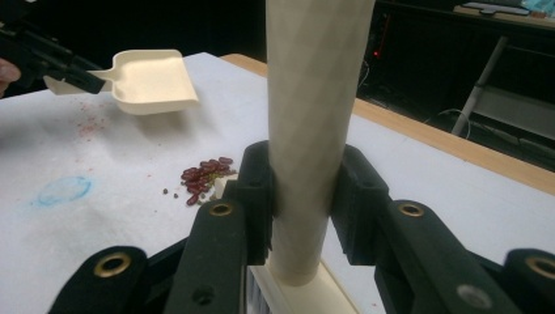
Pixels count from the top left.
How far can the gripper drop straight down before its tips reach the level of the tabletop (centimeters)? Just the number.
15.2
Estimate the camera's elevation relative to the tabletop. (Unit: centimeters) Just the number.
22.5
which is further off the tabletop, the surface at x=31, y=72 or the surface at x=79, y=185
surface at x=31, y=72
